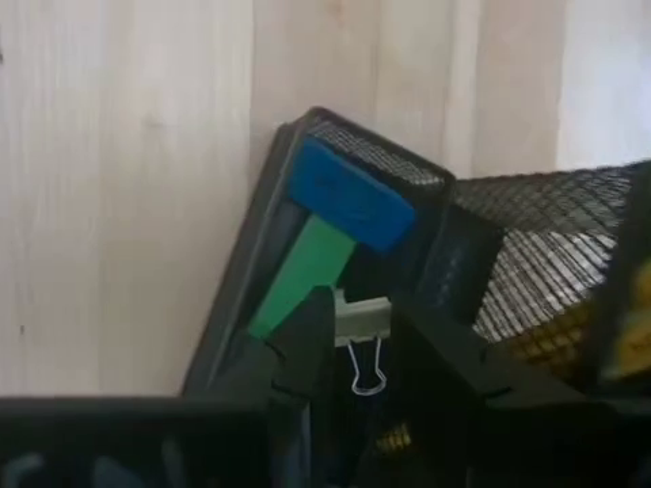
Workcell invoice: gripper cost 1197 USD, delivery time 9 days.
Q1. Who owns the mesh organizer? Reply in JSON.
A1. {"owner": null, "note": "can't tell from the photo"}

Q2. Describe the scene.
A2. A dark mesh organizer sits on a pale wooden surface, with a blue block and a green block in one compartment. In the foreground, dark gripper jaws hold a binder clip with a silver wire handle. Some yellow items are partly visible on the right.

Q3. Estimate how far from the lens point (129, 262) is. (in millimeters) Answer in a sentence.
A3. In camera coordinates, point (129, 262) has a depth of 139 millimetres.

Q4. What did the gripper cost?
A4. 1197 USD

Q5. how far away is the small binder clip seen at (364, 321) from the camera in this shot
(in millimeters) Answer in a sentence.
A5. From the viewpoint of this photo, the small binder clip seen at (364, 321) is 100 millimetres away.

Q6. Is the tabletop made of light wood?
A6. Yes, the surface looks like light-coloured wood.

